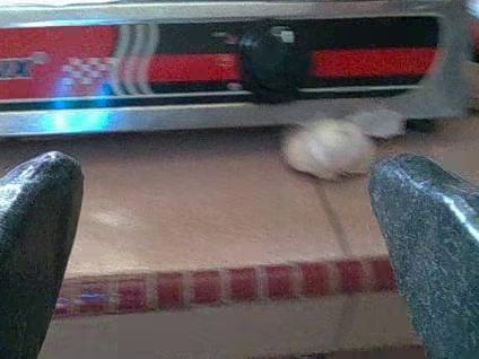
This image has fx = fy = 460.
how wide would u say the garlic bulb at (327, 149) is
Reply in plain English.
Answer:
It measures about 4 cm.
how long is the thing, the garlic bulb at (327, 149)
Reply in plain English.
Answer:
5 cm, roughly.
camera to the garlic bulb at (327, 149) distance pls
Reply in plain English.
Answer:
28 cm from the camera.
